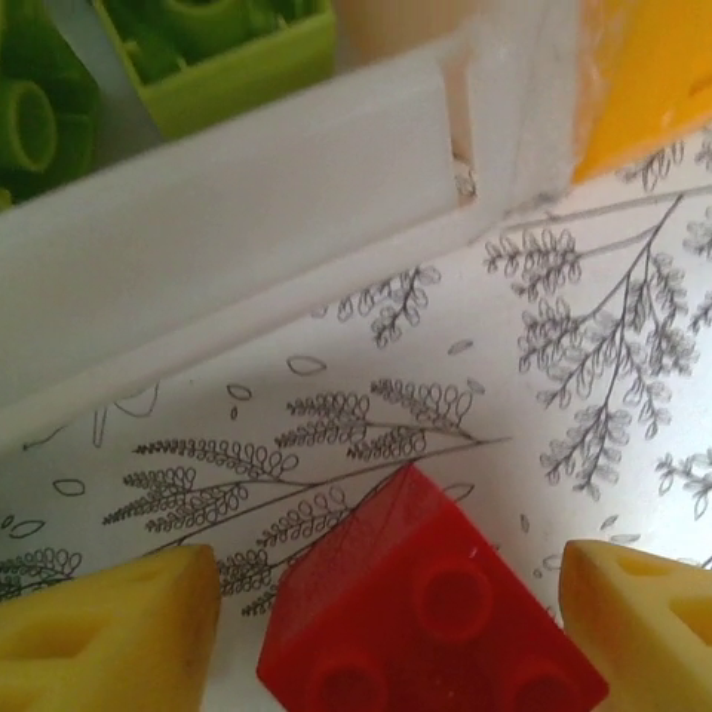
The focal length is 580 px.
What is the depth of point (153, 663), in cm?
7.0
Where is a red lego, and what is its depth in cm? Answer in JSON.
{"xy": [401, 616], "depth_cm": 6.9}
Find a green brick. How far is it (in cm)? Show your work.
Position in the image: (203, 60)
Edge pixels: (126, 68), (333, 68)
Apparent size = 333 − 126 = 207 px
True size ≈ 3.3 cm
Distance = focal length × true size / apparent size = 580 × 3.3 / 207 = 9.2 cm
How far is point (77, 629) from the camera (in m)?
0.071
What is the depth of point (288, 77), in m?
0.094
